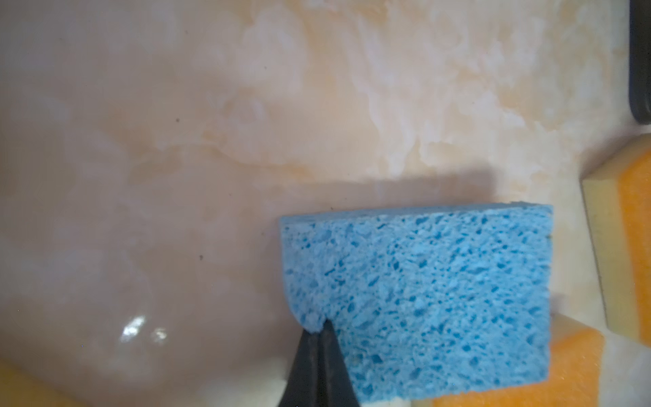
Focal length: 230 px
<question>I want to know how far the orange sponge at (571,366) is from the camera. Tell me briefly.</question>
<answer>Somewhere near 12.2 centimetres.</answer>
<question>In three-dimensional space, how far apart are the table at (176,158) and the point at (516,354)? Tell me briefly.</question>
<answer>About 15.6 centimetres, straight-line.</answer>
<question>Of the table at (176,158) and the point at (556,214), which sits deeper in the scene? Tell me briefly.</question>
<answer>the point at (556,214)</answer>
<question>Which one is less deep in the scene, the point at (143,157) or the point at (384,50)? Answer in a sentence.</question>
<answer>I'd say the point at (143,157).</answer>
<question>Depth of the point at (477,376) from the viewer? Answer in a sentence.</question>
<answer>I'd say 9.7 centimetres.</answer>
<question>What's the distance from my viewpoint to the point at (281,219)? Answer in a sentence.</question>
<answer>It's about 8.8 centimetres away.</answer>
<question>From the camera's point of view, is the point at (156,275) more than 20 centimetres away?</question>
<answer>no</answer>
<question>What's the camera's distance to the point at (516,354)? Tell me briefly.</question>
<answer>9.9 centimetres.</answer>
